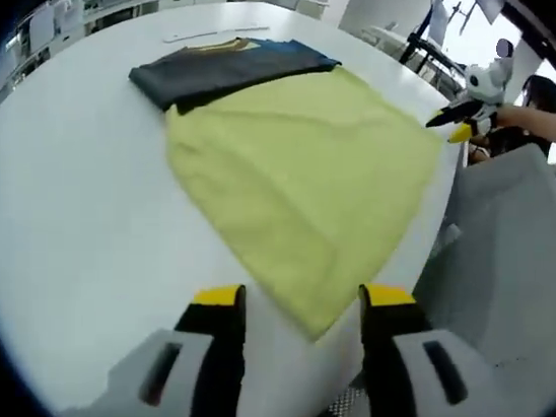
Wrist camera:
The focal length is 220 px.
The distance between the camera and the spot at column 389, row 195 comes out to 0.197 metres.
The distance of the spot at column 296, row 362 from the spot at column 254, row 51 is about 0.430 metres.
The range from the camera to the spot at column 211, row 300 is 0.091 metres.
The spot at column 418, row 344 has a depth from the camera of 0.052 metres.
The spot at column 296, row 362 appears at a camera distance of 0.112 metres.
